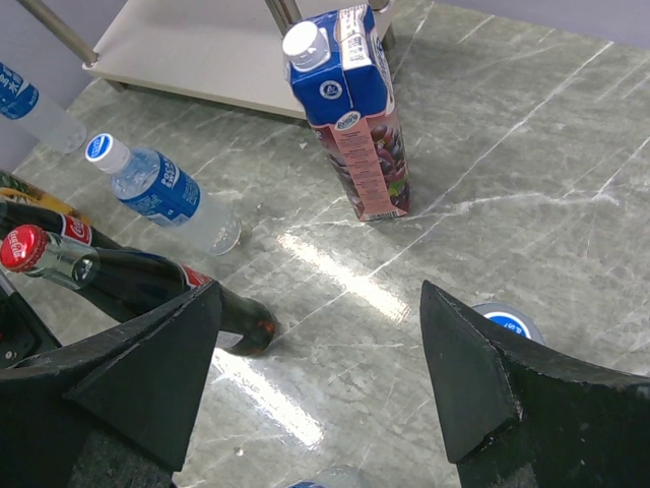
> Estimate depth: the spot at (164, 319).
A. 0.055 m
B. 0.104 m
B
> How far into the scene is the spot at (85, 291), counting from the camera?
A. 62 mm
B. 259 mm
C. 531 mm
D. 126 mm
B
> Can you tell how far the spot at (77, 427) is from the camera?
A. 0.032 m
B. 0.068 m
B
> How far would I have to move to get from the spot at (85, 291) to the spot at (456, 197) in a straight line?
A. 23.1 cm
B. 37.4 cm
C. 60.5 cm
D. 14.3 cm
B
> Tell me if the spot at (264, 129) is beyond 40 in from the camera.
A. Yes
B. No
B
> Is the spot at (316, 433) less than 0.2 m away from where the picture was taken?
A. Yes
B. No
B
